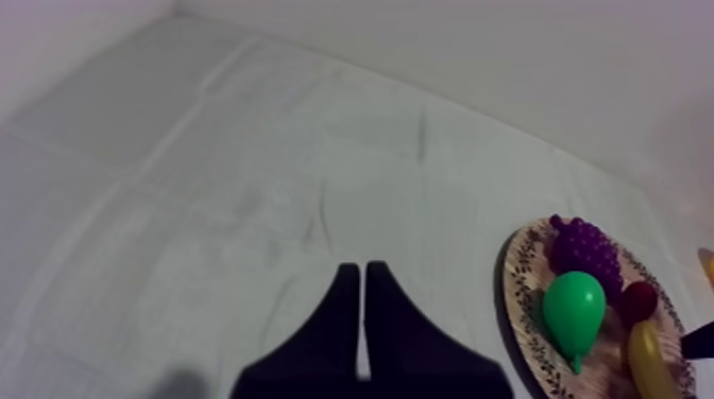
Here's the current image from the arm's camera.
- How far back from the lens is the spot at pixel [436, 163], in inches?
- approximately 20 inches
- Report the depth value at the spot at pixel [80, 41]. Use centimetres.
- approximately 44 centimetres
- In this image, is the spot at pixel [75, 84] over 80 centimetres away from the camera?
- no
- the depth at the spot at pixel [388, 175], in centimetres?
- approximately 46 centimetres
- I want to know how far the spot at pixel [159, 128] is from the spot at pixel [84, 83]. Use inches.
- approximately 6 inches
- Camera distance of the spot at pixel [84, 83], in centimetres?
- approximately 44 centimetres
